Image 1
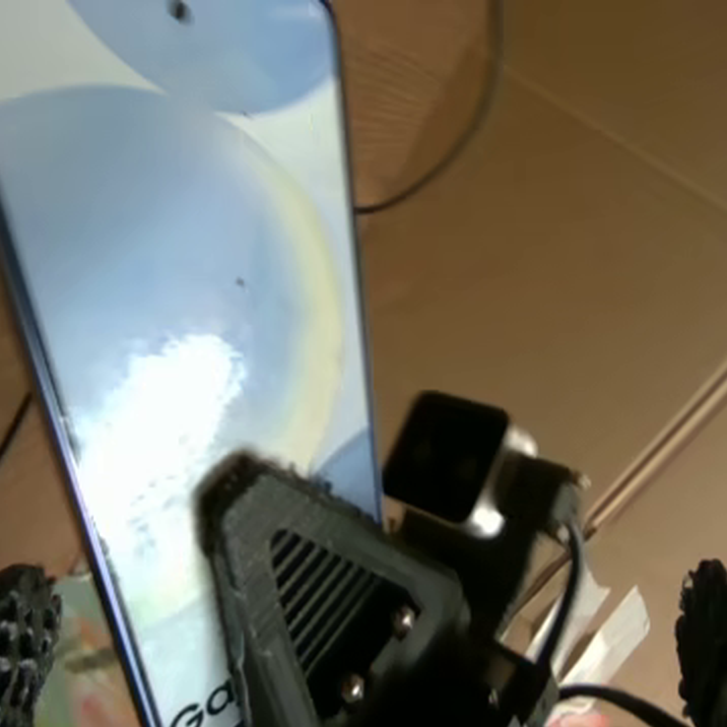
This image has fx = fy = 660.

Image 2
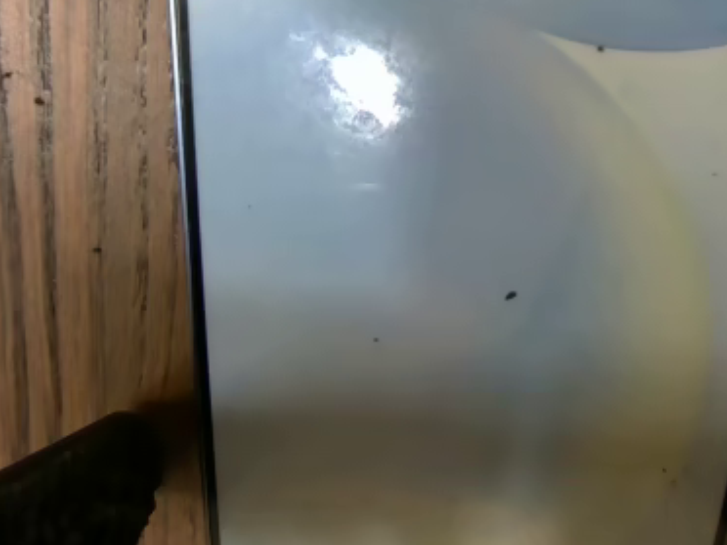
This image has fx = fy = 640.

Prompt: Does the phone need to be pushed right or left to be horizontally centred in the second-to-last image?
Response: right

